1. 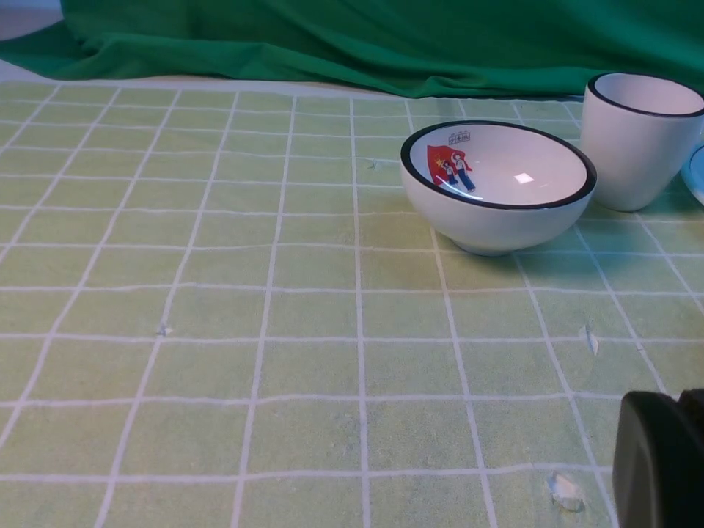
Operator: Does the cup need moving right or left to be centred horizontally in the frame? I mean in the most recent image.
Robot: left
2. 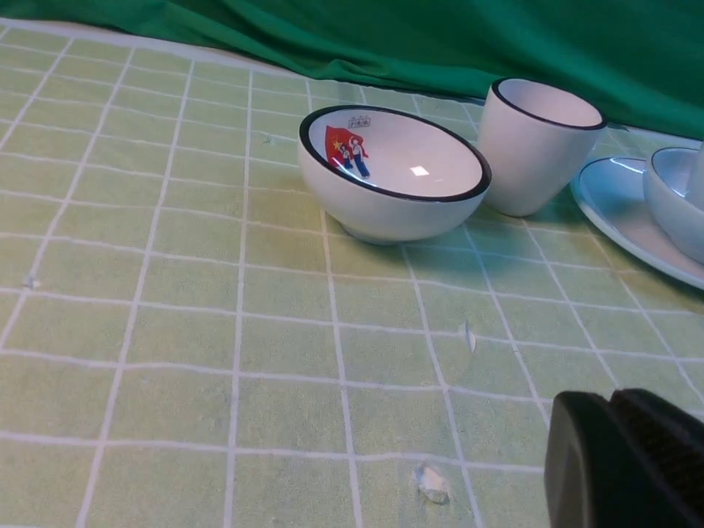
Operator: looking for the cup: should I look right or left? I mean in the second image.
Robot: right
